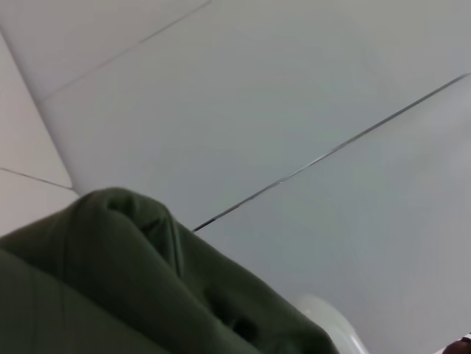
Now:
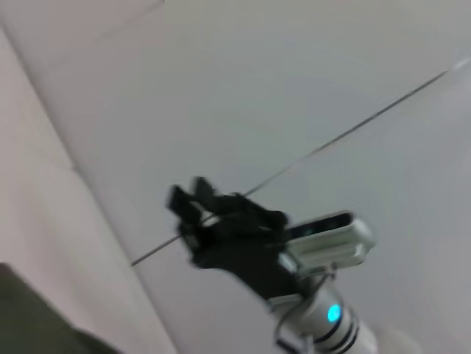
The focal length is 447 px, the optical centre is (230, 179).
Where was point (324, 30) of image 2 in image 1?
[294, 75]
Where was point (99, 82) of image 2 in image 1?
[97, 114]
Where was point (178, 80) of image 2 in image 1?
[165, 115]
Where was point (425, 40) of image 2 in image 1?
[381, 88]
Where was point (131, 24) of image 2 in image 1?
[125, 63]
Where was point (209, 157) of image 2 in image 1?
[190, 185]
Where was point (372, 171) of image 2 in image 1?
[330, 202]
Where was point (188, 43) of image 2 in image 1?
[175, 81]
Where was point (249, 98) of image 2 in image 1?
[227, 134]
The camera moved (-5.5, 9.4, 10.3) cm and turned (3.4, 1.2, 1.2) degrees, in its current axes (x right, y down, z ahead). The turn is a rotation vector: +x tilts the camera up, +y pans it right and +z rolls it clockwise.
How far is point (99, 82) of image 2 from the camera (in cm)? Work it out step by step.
Match in image 1: (97, 114)
Lens distortion: small
With the camera's turn undone = (97, 114) rotated by (-3.4, -1.2, -1.2) degrees = (87, 143)
Parallax in y = 143 - 82 = 61 px
Pixels from centre = 143 - 179 = -36 px
Depth = (focal length × move down - pixels from centre × move ahead) / parallax = (447 × 9.4 - (-36) × 10.3) / 61 = (4201.8 - (-370.8)) / 61 = 4572.6 / 61 = 75.0 cm
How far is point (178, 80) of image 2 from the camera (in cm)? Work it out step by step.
Match in image 1: (165, 115)
Lens distortion: small
With the camera's turn undone = (165, 115) rotated by (-3.4, -1.2, -1.2) degrees = (155, 143)
Parallax in y = 143 - 80 = 63 px
Pixels from centre = 143 - 179 = -36 px
Depth = (focal length × move down - pixels from centre × move ahead) / parallax = (447 × 9.4 - (-36) × 10.3) / 63 = (4201.8 - (-370.8)) / 63 = 4572.6 / 63 = 72.6 cm
